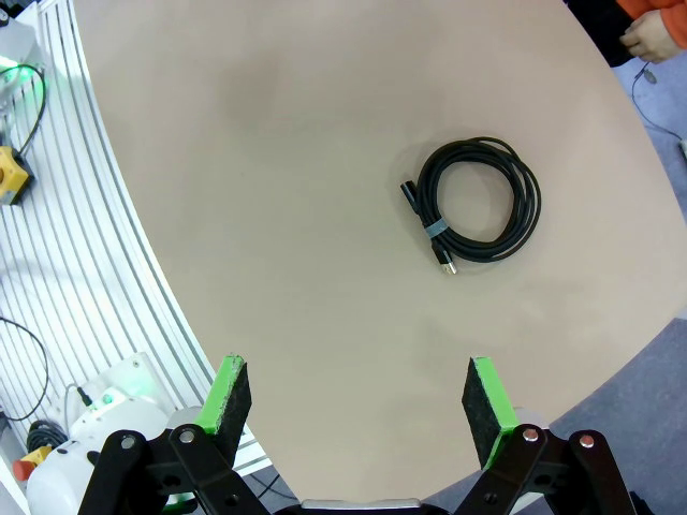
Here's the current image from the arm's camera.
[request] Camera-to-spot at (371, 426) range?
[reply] about 37.6 centimetres
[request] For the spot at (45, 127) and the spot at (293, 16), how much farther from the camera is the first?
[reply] about 14.9 centimetres
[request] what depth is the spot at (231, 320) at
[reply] about 37.6 centimetres
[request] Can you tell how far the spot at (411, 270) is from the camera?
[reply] about 37.7 centimetres
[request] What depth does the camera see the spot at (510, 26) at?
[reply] about 37.7 centimetres
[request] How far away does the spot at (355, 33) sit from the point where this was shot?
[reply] about 37.7 centimetres
